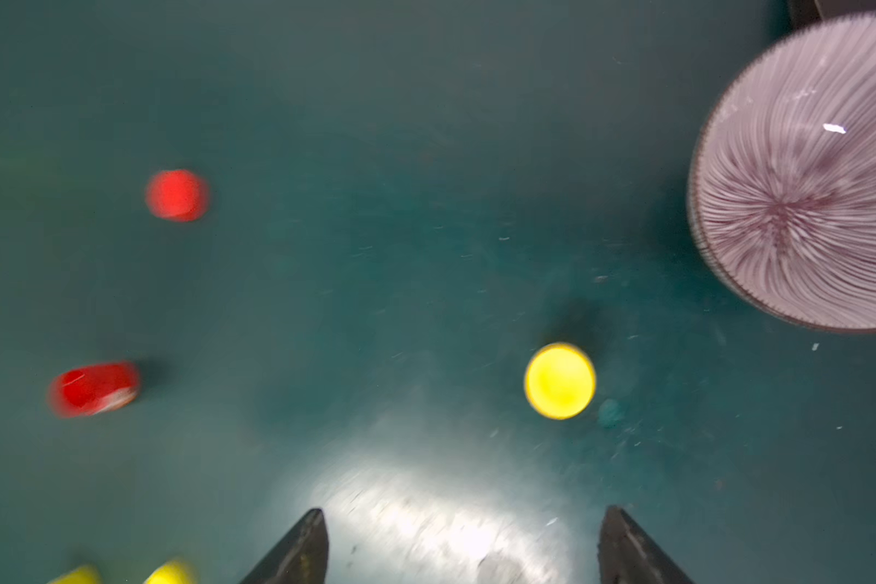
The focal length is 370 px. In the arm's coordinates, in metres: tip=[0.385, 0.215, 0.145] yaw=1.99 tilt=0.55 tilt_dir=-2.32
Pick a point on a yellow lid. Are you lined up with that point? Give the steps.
Yellow lid: pixel (561, 374)
Spot straight below the gripper: (509, 418)
Gap right in the picture ≈ 0.029 m
Gap up in the picture ≈ 0.029 m
Picture right, in the arm's axes = (cos(yaw), sin(yaw)) = (cos(1.99), sin(1.99)) = (-0.407, 0.913)
Picture up, in the arm's axes = (-sin(yaw), cos(yaw)) = (-0.913, -0.407)
Move = gap right × picture right + gap up × picture up = 0.029 × (-0.407, 0.913) + 0.029 × (-0.913, -0.407) = (-0.038, 0.015) m
New position = tip + move = (0.385, 0.215) + (-0.038, 0.015) = (0.347, 0.230) m
Length of the move = √((-0.038)² + 0.015²) = 0.041 m
Lined up (within 0.02 m)? 0.041 ≥ 0.02, so no
